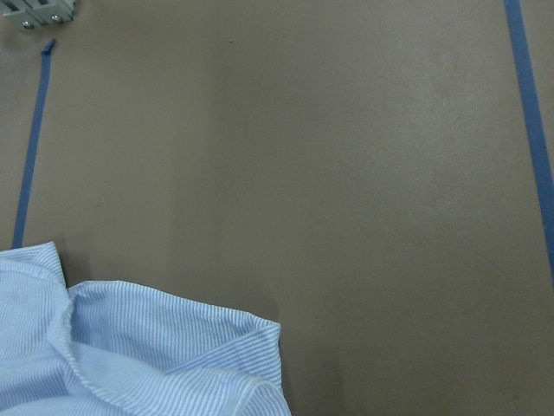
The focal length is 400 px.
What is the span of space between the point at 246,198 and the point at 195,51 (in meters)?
0.144

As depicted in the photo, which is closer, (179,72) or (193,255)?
(193,255)

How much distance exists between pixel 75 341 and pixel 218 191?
6.06 inches

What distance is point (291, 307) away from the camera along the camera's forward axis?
26.9 centimetres

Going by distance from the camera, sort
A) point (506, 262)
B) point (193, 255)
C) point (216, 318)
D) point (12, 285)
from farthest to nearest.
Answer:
point (12, 285)
point (193, 255)
point (216, 318)
point (506, 262)

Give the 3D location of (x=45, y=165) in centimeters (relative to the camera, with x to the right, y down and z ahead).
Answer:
(-20.3, -3.6, 34.9)

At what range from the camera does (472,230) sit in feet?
0.840

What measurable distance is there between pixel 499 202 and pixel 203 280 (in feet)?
0.677

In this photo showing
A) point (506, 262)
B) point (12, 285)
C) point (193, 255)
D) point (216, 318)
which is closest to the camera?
point (506, 262)

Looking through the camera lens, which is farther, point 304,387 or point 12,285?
point 12,285

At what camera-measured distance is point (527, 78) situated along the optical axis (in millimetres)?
273

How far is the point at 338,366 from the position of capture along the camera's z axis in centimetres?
25.3

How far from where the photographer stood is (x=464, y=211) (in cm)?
26.0

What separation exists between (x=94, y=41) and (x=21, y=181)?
0.145 metres

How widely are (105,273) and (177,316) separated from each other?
0.238 ft

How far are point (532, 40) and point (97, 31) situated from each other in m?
0.365

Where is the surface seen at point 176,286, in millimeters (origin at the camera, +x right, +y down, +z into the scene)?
(-75, 58, 293)

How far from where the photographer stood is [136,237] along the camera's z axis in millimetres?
311

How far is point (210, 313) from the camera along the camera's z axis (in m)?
0.278

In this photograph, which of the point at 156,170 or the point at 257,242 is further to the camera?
the point at 156,170

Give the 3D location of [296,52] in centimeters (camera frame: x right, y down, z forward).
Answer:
(1.5, -12.4, 32.1)

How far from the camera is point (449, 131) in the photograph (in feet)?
0.905

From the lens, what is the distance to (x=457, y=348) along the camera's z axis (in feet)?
0.790
